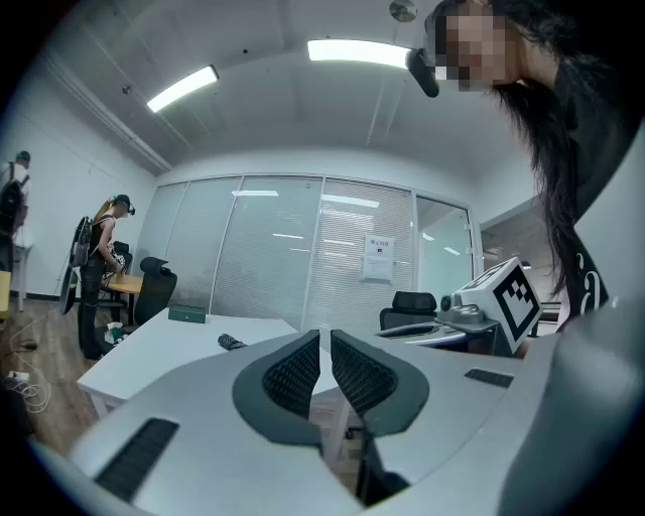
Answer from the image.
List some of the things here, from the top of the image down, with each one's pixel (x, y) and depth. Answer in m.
1. white paper sign: [378, 258]; 1.519 m
2. black office chair: [408, 307]; 1.108 m
3. black patterned object: [226, 341]; 0.605 m

